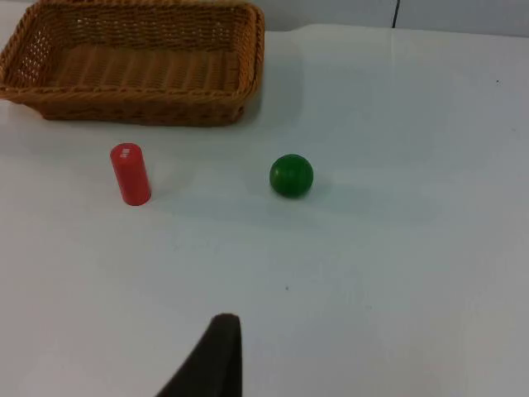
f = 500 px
- width of the green ball near (x=290, y=175) in scene: 4.4 cm
- point-to-point distance the green ball near (x=290, y=175)–the red cylinder near (x=131, y=174): 15.2 cm
- the red cylinder near (x=131, y=174) est. width: 2.8 cm
- shallower of the basket near (x=131, y=107) and the red cylinder near (x=131, y=174): the red cylinder
